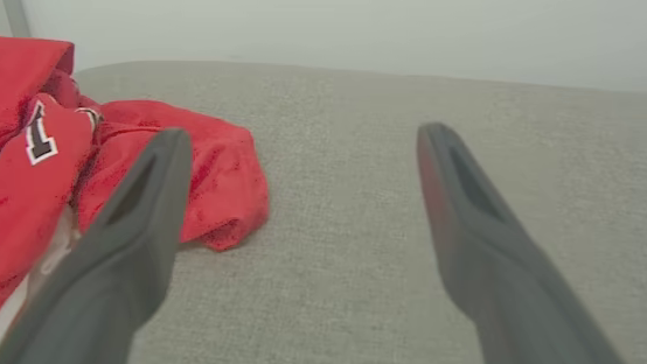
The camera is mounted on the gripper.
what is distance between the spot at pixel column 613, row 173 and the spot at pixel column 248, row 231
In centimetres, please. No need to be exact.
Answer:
about 22 cm
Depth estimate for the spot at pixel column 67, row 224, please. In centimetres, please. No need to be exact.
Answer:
about 28 cm
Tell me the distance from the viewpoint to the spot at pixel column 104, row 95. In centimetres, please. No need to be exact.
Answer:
about 46 cm
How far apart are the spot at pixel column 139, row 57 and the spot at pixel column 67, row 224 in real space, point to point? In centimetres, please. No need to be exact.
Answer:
about 49 cm
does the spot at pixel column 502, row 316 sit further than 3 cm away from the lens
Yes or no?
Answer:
yes
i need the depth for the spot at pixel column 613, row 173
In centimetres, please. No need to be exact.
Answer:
about 35 cm
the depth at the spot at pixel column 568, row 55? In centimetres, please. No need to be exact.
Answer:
about 61 cm
